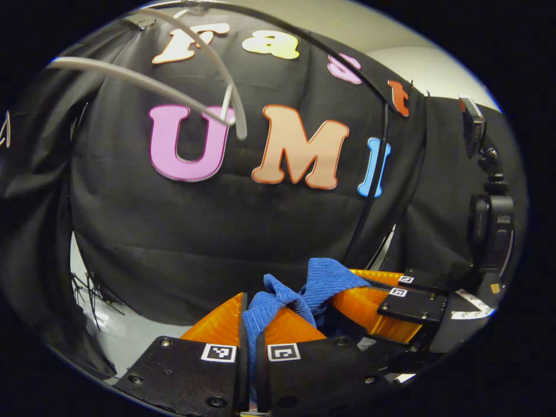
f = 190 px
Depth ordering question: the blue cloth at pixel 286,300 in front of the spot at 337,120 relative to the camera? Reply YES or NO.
YES

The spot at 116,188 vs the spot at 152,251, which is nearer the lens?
The spot at 116,188 is closer to the camera.

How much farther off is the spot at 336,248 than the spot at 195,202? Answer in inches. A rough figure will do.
Roughly 9 in.

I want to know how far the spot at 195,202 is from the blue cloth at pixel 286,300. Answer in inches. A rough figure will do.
Approximately 20 in.

